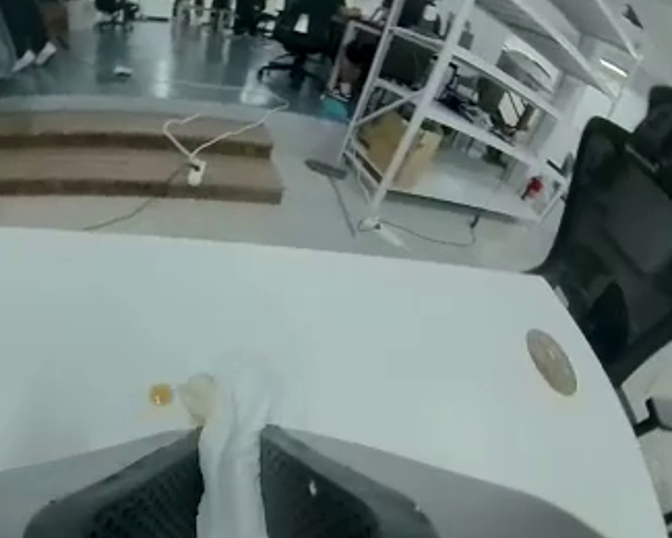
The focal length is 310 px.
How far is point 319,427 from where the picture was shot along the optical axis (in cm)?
12.4

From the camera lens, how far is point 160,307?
0.129m

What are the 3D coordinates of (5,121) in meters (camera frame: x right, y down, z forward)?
(-1.786, -0.906, 1.036)

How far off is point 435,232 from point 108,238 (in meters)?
2.109

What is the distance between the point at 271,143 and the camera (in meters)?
1.772

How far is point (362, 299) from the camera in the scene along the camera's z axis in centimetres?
19.0

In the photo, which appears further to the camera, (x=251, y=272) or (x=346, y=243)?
(x=346, y=243)

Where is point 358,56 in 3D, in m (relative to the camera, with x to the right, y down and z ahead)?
(0.299, -1.887, 2.614)

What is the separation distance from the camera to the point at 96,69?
1.645 metres

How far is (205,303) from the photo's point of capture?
0.142m

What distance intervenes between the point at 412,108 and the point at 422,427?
197.4 cm

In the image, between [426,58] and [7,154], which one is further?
[426,58]

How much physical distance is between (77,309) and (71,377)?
0.035 m

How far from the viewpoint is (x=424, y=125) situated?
71.76 inches

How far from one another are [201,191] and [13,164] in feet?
3.327

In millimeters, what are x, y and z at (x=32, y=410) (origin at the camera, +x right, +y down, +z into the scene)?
(-107, 54, 73)

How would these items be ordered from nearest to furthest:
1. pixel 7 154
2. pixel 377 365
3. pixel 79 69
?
pixel 377 365 < pixel 7 154 < pixel 79 69

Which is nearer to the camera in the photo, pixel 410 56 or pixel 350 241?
pixel 350 241

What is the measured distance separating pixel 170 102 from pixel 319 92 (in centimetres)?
147.8

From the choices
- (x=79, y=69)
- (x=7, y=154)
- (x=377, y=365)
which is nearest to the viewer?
(x=377, y=365)

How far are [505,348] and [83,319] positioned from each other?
0.255 metres

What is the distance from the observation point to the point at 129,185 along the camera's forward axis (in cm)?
124.0

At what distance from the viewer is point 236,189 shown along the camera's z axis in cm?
149.3
